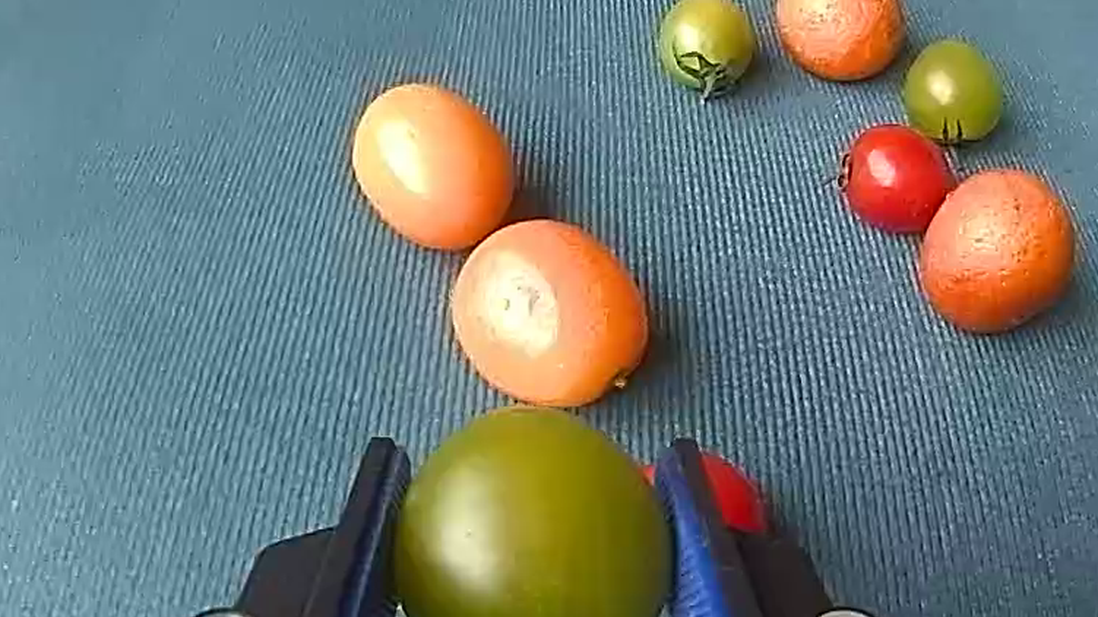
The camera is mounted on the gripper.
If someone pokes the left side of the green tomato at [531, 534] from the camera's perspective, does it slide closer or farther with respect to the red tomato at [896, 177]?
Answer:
closer
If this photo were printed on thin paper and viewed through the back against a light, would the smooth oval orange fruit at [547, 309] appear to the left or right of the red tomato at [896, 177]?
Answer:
right
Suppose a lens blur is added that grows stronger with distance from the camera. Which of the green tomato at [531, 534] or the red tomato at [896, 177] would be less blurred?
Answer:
the green tomato
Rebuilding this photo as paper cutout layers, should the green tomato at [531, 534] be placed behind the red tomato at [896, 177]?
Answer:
no
